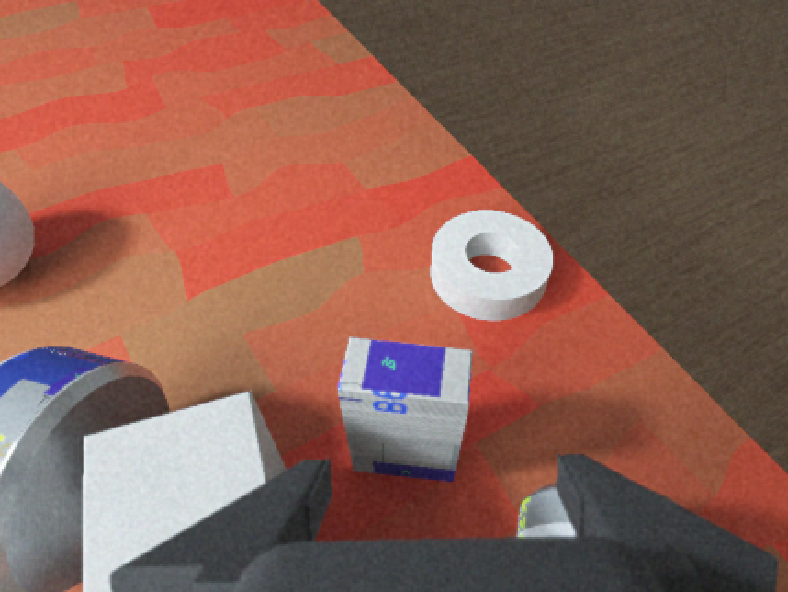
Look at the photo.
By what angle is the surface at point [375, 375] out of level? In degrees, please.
About 0 deg
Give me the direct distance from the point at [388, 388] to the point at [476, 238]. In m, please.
About 0.155 m
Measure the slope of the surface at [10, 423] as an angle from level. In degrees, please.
About 2 deg
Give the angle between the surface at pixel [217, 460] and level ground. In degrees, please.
About 0 deg
